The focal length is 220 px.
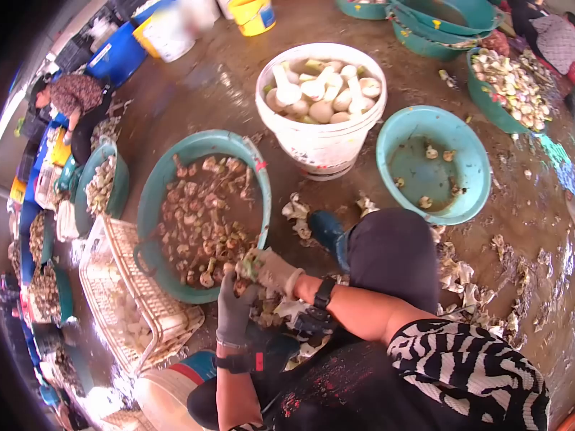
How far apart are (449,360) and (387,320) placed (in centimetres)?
17.0

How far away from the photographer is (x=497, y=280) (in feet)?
1.712

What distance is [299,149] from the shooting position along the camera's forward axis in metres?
0.544

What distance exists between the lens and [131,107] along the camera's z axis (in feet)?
3.602

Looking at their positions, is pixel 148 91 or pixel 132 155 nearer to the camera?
pixel 132 155

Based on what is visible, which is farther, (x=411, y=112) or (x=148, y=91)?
(x=148, y=91)

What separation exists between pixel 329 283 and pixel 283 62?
54.1 centimetres

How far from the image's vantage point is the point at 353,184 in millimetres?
717

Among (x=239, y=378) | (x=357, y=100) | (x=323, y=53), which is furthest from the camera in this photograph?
(x=323, y=53)

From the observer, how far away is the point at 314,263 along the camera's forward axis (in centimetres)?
72.8

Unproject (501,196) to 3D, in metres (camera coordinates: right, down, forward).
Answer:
(0.845, -0.088, 0.574)

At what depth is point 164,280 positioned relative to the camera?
670 millimetres

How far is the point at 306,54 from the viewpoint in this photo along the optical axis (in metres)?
0.487

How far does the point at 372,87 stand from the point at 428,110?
35.0 centimetres

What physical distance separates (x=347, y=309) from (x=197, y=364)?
770 millimetres

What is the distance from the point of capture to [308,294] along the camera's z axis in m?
0.363

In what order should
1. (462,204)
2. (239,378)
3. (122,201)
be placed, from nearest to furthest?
(239,378) < (462,204) < (122,201)

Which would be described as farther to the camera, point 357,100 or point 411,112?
point 411,112

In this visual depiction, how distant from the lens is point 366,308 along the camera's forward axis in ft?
0.995

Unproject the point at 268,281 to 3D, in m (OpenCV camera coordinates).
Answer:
(-0.037, 0.118, 0.387)

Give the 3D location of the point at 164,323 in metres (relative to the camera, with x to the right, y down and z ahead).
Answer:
(-0.389, 0.318, 0.545)

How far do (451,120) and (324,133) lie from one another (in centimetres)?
53.3

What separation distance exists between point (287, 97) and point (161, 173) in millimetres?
554
